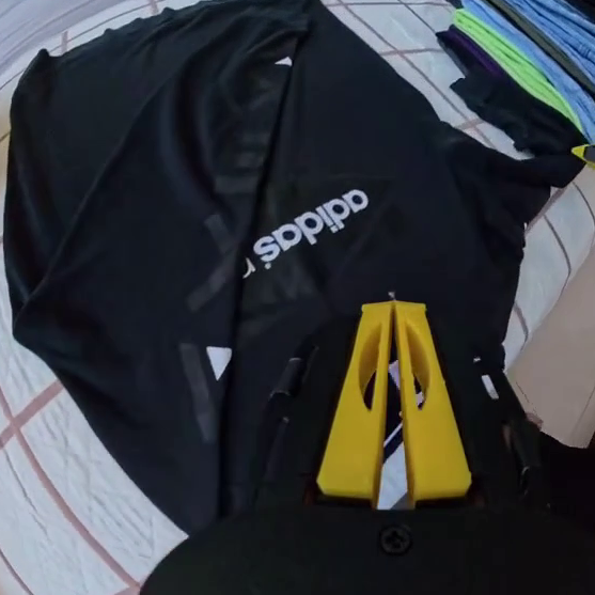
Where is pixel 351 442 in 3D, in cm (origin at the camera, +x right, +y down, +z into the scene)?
(1.2, 3.6, 6.9)

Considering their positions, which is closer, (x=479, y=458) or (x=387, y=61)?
(x=479, y=458)

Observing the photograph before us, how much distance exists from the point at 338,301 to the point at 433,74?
1.463 ft

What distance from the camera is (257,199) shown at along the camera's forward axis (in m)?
0.280

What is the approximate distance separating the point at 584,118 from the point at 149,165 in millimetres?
614

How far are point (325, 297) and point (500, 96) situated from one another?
1.509ft

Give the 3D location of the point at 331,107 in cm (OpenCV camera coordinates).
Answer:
(2.9, -23.2, 32.5)

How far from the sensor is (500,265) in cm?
29.4

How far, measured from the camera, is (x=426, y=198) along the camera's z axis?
304 millimetres

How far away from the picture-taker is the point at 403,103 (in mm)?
340

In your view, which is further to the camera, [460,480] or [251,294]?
[251,294]

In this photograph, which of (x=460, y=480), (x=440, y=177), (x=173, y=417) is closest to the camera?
(x=460, y=480)

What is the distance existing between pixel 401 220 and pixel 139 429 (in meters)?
0.310

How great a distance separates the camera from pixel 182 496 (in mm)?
204

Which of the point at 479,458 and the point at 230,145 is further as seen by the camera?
the point at 230,145

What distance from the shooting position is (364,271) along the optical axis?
0.271 metres

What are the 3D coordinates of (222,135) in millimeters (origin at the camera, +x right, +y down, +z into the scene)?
(-86, -166, 290)

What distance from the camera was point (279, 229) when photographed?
27.3 cm

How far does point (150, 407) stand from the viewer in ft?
0.735

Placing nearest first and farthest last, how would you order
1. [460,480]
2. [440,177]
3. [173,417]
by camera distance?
[460,480] → [173,417] → [440,177]

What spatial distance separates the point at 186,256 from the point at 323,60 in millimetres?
330

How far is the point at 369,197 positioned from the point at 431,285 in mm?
113

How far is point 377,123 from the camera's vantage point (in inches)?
12.83
